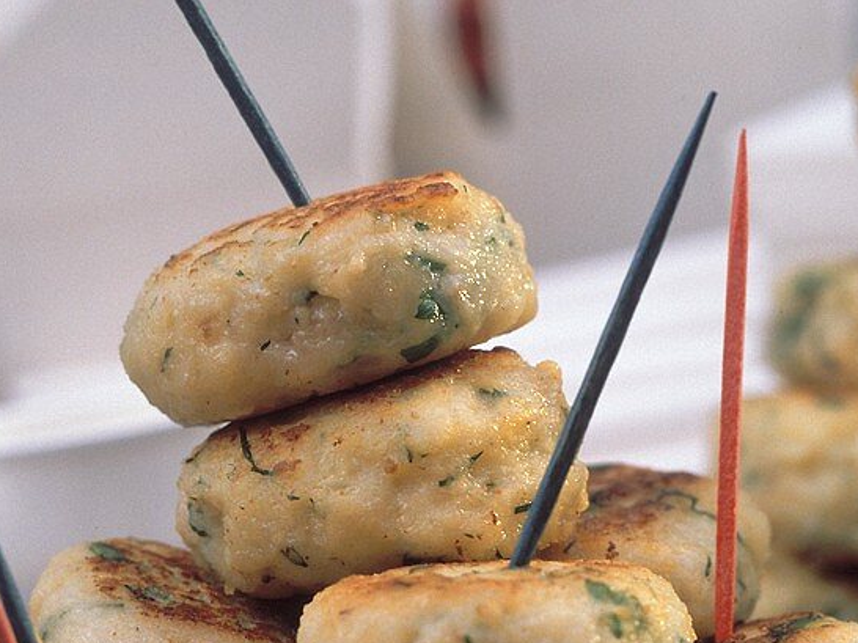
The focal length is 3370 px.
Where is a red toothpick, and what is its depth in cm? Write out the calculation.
Position in the image: (731, 403)
Edge pixels: (720, 642), (745, 129)
Size in the image = sqrt((745 - 720)^2 + (642 - 129)^2) = 514 px
Actual size: about 5.9 cm
Depth = focal length * actual size / size in the image = 3370 * 5.9 / 514 = 38.7 cm
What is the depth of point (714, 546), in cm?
40.4
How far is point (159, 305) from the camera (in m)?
0.384
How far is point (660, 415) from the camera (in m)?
0.560
